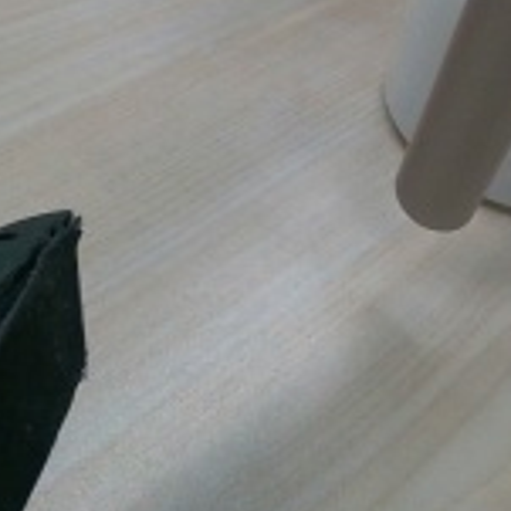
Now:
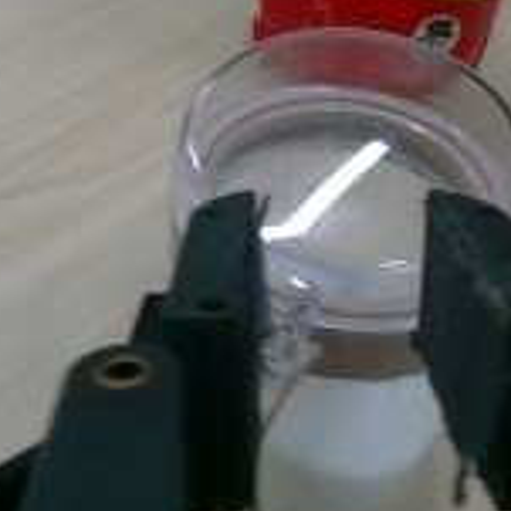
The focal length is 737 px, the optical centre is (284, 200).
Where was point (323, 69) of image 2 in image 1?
out of view
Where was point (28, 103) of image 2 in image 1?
out of view
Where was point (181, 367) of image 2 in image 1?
on the gripper
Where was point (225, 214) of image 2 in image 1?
on the gripper
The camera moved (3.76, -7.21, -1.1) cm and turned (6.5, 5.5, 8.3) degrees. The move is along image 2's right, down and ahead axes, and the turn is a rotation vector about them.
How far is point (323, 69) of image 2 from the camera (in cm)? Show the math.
Match in image 1: out of view, so can't triangulate
Estimated depth ≈ 18.9 cm
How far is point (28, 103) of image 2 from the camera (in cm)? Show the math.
Match in image 1: out of view, so can't triangulate
Estimated depth ≈ 33.3 cm
